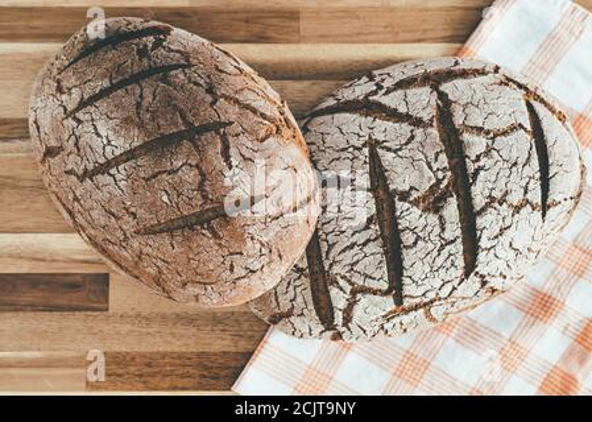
Not the length, the width: how wide is the dark rye bread seen at 426,198? Round it. Don't use digits.
Answer: eight inches
